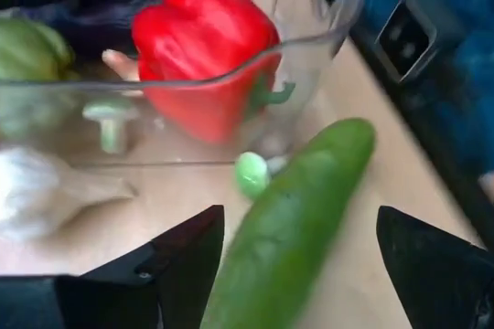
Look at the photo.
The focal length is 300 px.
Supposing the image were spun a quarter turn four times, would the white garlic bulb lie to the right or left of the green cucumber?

Left.

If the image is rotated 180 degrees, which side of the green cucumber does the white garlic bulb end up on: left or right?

Right.

